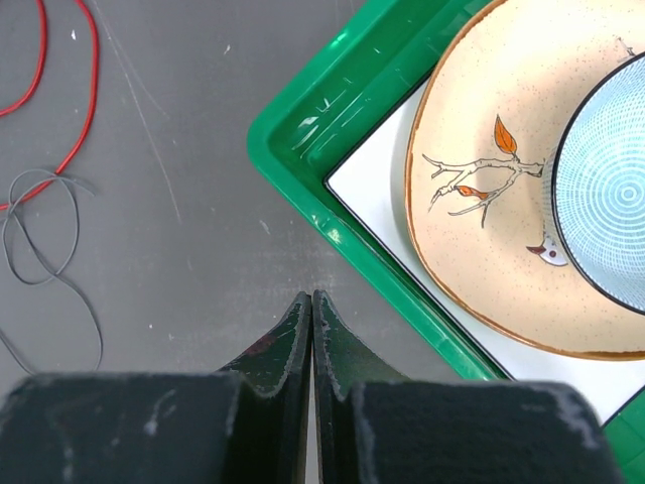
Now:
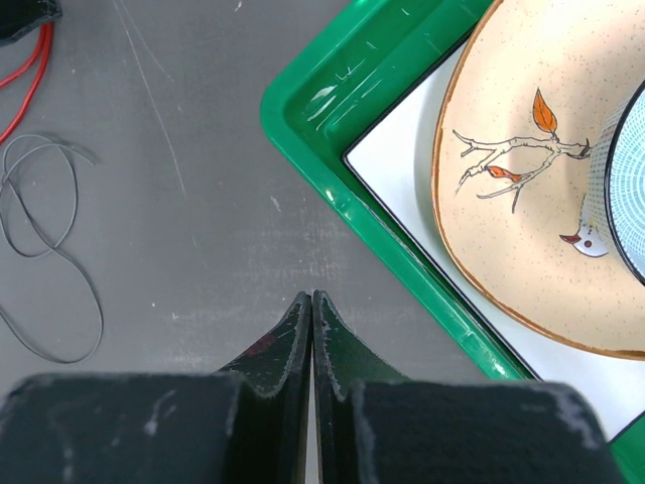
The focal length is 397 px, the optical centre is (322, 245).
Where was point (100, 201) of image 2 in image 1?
[100, 229]
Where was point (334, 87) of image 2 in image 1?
[315, 118]
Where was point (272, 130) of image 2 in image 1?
[258, 159]
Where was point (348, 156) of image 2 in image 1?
[329, 181]
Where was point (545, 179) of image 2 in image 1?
[510, 196]
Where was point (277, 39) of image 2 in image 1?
[263, 78]
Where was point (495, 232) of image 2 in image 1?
[467, 246]
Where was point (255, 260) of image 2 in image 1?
[247, 280]
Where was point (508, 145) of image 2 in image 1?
[474, 166]
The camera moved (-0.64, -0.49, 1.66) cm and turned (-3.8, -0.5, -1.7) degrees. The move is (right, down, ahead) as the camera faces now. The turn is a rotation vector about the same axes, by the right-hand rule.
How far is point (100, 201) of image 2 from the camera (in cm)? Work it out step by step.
Match in image 1: (100, 229)
Lens distortion: small
With the camera's turn undone = (100, 229) rotated by (3.8, 0.5, 1.7) degrees = (104, 196)
Shift in y = 196 - 201 = -5 px, too small to triangulate
Depth by eye ≈ 26.5 cm
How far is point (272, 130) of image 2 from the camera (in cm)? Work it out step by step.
Match in image 1: (258, 159)
Lens distortion: small
With the camera's turn undone = (258, 159) rotated by (3.8, 0.5, 1.7) degrees = (264, 129)
Shift in x = 264 - 272 = -8 px, too small to triangulate
Depth by eye ≈ 18.0 cm
